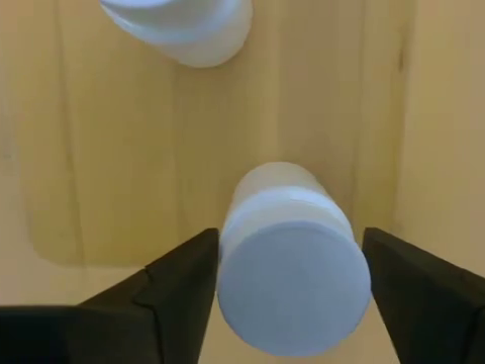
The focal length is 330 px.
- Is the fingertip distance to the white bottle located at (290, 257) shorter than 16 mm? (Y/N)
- N.
